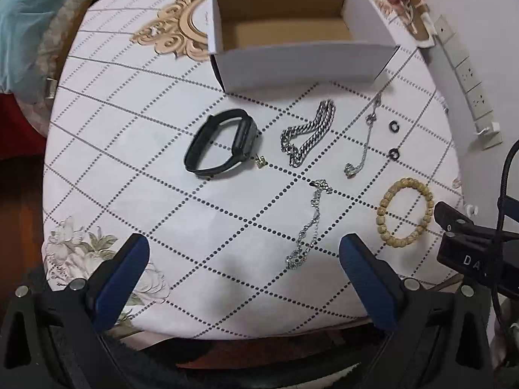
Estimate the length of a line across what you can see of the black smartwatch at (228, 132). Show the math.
Actual size ≈ 6.9 cm
Opposite edges: (206, 175), (241, 109)
Size in pixels = √((241 − 206)² + (175 − 109)²) = 75 px
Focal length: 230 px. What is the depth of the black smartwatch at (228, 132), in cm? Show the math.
Depth = focal length × actual size ÷ size in pixels = 230 × 6.9 ÷ 75 = 21.2 cm
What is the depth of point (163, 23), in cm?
27.6
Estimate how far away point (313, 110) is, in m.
0.23
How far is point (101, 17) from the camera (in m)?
0.30
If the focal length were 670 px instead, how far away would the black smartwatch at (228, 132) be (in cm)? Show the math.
Depth = focal length × actual size ÷ size in pixels = 670 × 6.9 ÷ 75 = 61.6 cm
